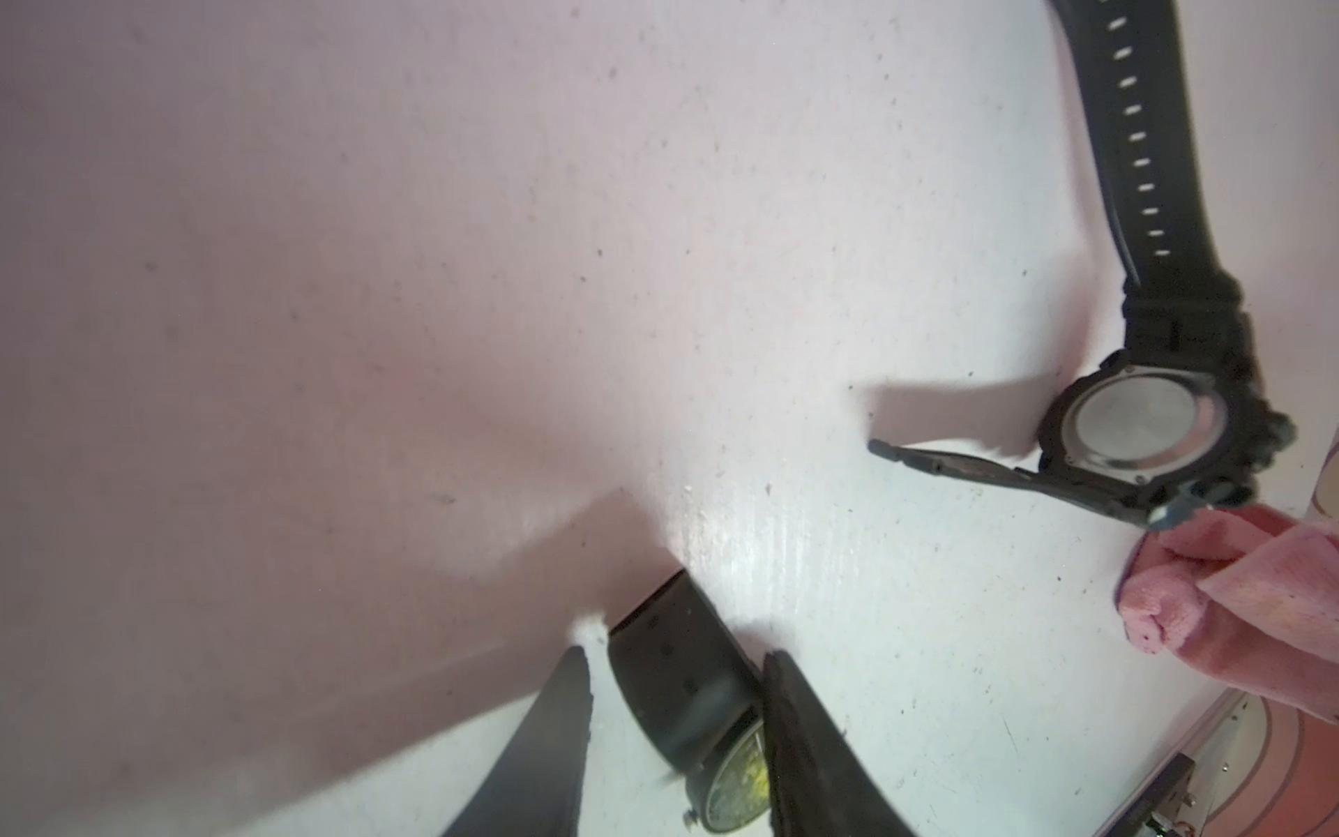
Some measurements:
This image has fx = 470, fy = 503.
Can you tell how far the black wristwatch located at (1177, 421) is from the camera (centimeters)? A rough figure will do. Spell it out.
thirteen centimetres

